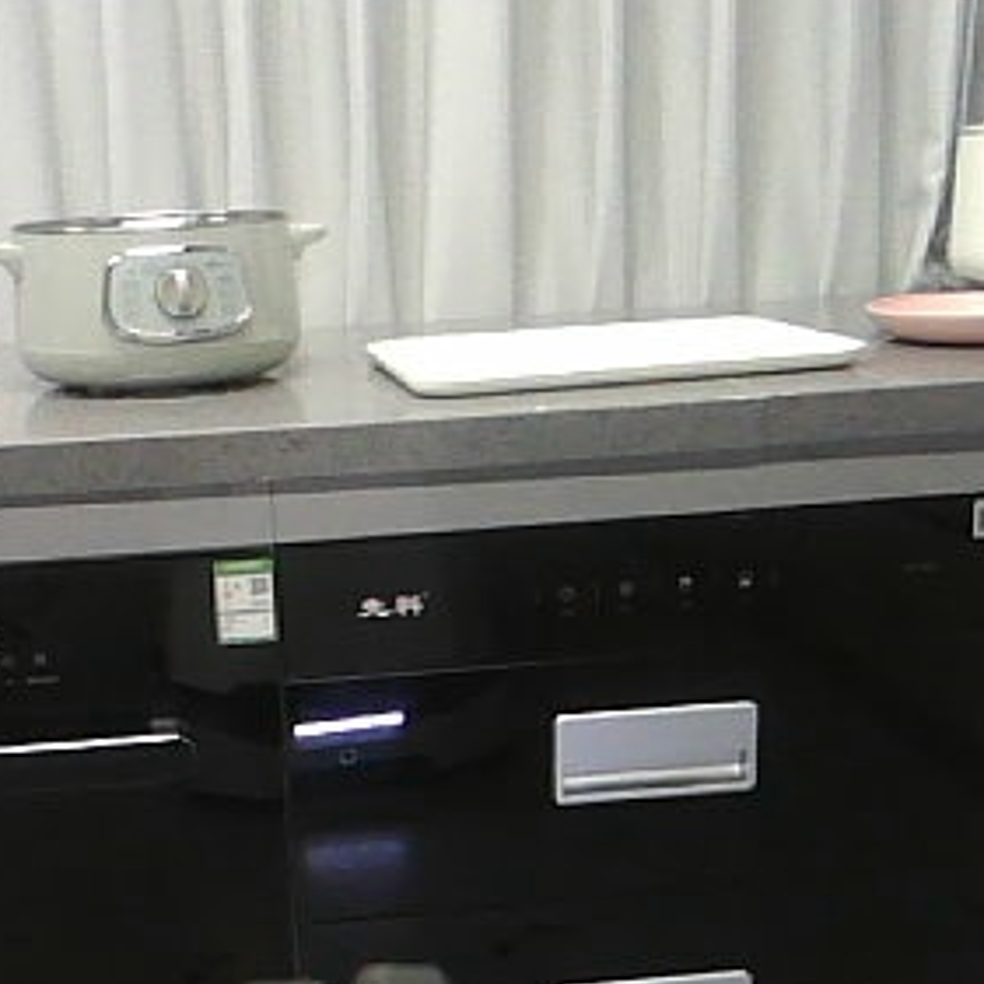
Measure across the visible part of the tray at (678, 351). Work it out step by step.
Real span: about 39.4 cm
Opposite edges: (381, 371), (859, 339)
Span in pixels = sqrt((859 - 381)^2 + (371 - 339)^2) = 479 px
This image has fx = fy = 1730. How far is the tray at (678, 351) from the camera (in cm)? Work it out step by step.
Depth = focal length * real span / span in pixels = 1730 * 39.4 / 479 = 142.3 cm
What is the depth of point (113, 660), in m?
1.309
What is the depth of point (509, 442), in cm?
126.8
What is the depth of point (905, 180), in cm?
188.7
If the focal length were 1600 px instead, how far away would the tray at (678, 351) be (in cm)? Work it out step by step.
Depth = focal length * real span / span in pixels = 1600 * 39.4 / 479 = 131.6 cm
